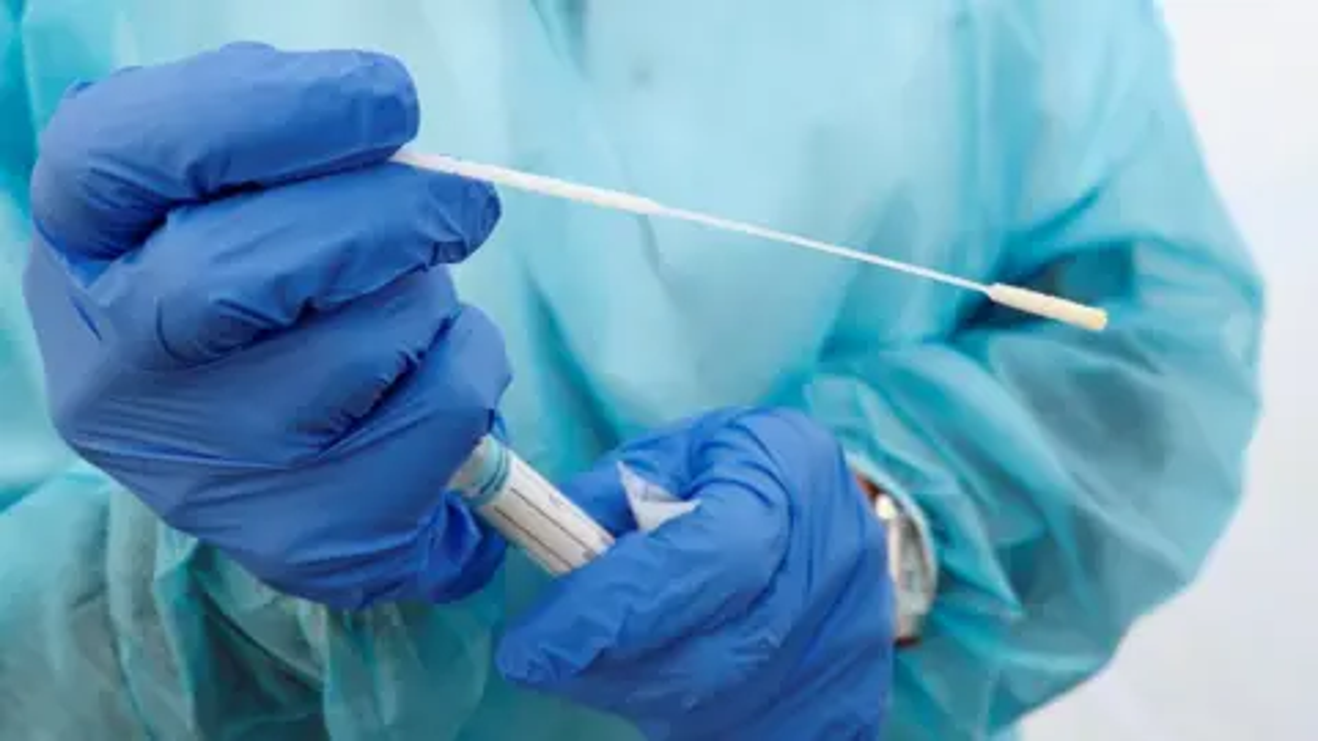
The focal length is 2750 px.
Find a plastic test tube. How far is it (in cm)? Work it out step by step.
Location: (528, 509)
Edges: (468, 459), (591, 558)
Apparent size = √((591 − 468)² + (558 − 459)²) = 158 px
True size ≈ 2.8 cm
Distance from the camera = focal length × true size ÷ apparent size = 2750 × 2.8 ÷ 158 = 48.7 cm
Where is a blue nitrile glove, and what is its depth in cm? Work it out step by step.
Location: (270, 319)
Edges: (144, 72), (407, 594)
Apparent size = √((407 − 144)² + (594 − 72)²) = 585 px
True size ≈ 9.5 cm
Distance from the camera = focal length × true size ÷ apparent size = 2750 × 9.5 ÷ 585 = 44.7 cm
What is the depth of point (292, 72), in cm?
43.8
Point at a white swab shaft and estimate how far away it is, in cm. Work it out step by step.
Location: (783, 237)
Edges: (399, 155), (1102, 319)
Apparent size = √((1102 − 399)² + (319 − 155)²) = 722 px
True size ≈ 12.5 cm
Distance from the camera = focal length × true size ÷ apparent size = 2750 × 12.5 ÷ 722 = 47.6 cm
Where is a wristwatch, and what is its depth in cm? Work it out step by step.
Location: (907, 561)
Edges: (871, 481), (918, 640)
Apparent size = √((918 − 871)² + (640 − 481)²) = 166 px
True size ≈ 3.3 cm
Distance from the camera = focal length × true size ÷ apparent size = 2750 × 3.3 ÷ 166 = 54.7 cm
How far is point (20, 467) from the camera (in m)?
0.518
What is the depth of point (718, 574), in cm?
48.8
